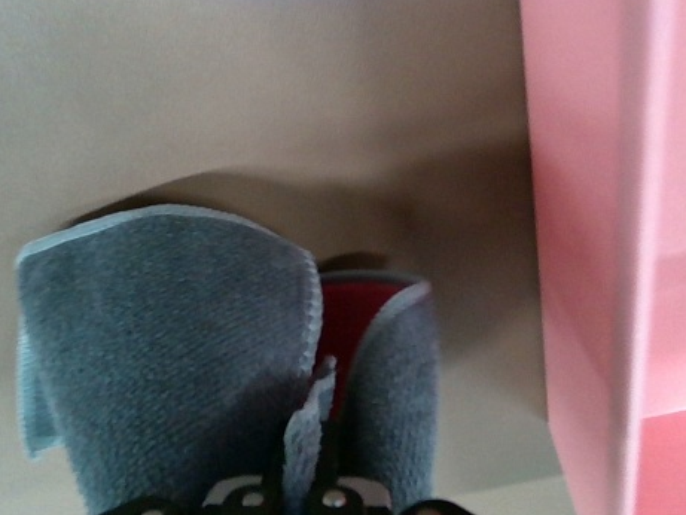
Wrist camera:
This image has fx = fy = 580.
How far does the cloth at (x=167, y=349) sit from the bin at (x=674, y=185)? Answer: 19.6 cm.
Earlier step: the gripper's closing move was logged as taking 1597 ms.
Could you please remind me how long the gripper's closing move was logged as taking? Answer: The closing move was logged as taking 1597 ms.
How far off is point (x=560, y=356) from whoever took this picture? Answer: 23.0 cm.
If I drew a straight line from point (x=570, y=389) to point (x=90, y=234), how long would it be? Answer: 18.7 cm.
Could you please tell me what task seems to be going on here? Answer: The gripper seems to be picking up or moving some fabric.
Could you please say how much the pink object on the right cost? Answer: Sorry, the photo can't tell me that.
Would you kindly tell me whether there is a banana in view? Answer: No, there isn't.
